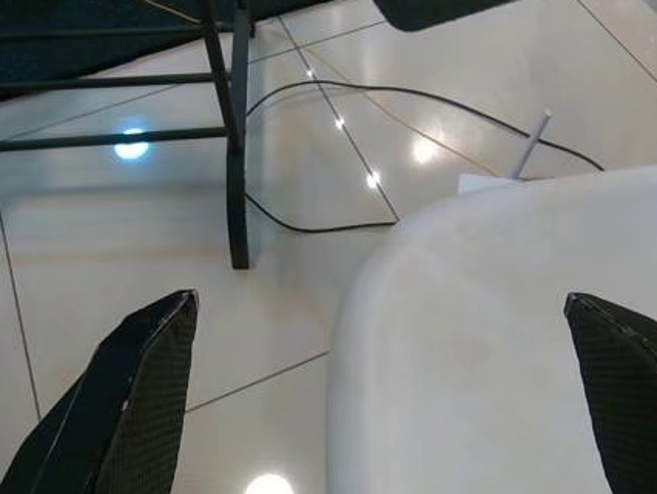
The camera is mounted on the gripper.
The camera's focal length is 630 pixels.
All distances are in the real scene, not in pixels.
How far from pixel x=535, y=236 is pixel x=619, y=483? 40.4 centimeters
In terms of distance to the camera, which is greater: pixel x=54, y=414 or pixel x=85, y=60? Looks like pixel x=85, y=60.
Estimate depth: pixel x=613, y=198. Looks like 46.9 centimeters.
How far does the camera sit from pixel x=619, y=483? It's 9.3 centimeters away.
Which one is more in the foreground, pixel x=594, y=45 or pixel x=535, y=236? Pixel x=535, y=236, it seems.
